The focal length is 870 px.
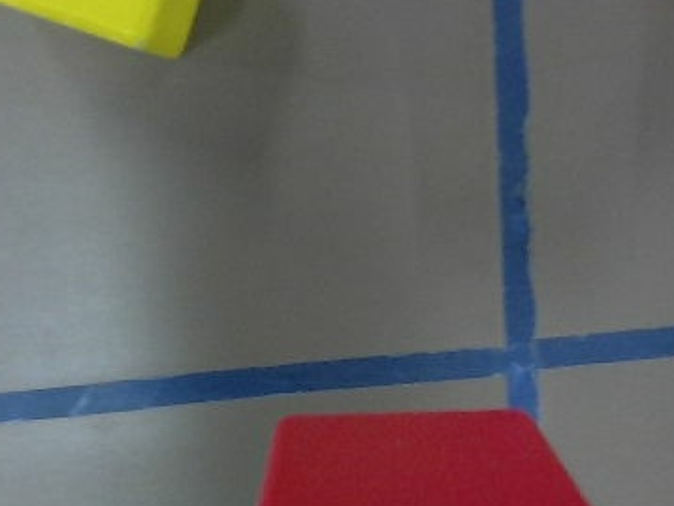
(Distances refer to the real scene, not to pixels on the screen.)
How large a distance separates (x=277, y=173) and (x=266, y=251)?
0.024 meters

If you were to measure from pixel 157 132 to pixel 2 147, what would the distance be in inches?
1.84

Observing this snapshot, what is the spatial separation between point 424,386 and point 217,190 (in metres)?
0.089

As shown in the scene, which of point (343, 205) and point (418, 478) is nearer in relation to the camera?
point (418, 478)

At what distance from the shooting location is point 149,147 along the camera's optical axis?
263 millimetres

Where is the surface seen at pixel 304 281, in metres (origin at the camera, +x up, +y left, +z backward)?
(-0.009, 0.010, -0.268)

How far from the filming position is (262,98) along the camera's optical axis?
0.260 metres

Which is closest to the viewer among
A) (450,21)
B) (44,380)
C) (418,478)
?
(418,478)

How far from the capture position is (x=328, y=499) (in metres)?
0.128

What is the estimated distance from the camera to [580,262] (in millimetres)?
266

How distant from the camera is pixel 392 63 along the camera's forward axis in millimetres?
257

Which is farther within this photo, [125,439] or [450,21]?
[125,439]

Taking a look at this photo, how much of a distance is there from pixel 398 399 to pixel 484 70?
0.105 metres

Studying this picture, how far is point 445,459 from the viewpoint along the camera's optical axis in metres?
0.138

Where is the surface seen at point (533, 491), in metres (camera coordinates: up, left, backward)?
(-0.035, -0.029, -0.127)

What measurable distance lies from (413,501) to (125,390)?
0.552 ft

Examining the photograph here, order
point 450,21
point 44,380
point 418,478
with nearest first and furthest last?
1. point 418,478
2. point 450,21
3. point 44,380

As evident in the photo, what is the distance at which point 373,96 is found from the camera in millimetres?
259

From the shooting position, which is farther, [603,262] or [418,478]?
[603,262]

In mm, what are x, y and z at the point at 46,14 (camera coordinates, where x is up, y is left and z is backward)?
(58, 71, -214)

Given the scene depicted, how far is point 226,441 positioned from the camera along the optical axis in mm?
277

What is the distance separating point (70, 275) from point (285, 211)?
0.069 meters

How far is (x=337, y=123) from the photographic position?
0.260 m
